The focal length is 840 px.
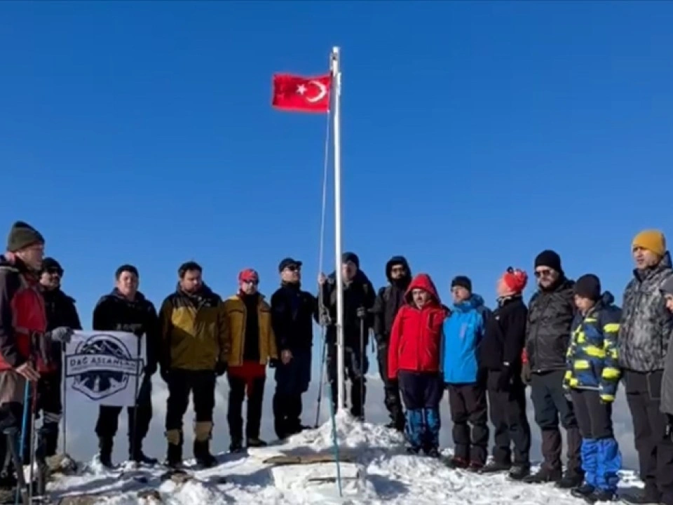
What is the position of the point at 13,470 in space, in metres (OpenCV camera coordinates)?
(-3.19, 2.16, 8.33)

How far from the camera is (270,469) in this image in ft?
30.9

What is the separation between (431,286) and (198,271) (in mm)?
3087

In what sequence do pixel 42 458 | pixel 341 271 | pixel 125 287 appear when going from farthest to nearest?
1. pixel 341 271
2. pixel 125 287
3. pixel 42 458

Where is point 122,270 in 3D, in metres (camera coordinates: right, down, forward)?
(-2.48, 0.21, 9.72)

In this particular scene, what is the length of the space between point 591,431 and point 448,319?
8.57 feet

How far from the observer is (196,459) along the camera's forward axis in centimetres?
1003

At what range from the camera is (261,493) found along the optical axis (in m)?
8.74

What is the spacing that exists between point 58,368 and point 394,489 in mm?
3862

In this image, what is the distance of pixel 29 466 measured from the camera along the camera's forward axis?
8427mm

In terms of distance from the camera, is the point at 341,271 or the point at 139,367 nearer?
the point at 139,367

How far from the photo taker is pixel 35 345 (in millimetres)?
7788

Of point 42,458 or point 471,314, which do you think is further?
point 471,314

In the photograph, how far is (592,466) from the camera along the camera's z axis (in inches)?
348

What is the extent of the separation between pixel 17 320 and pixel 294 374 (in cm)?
445

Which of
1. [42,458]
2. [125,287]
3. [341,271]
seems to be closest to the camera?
[42,458]

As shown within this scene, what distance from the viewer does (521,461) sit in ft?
32.4

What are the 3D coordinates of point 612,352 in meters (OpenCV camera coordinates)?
(2.79, 1.01, 8.47)

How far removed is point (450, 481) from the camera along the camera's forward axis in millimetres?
9609

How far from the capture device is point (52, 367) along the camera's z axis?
8535 mm

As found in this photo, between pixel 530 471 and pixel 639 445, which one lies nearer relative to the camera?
pixel 639 445

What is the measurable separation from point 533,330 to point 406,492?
2.29 meters

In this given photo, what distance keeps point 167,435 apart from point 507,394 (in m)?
4.05
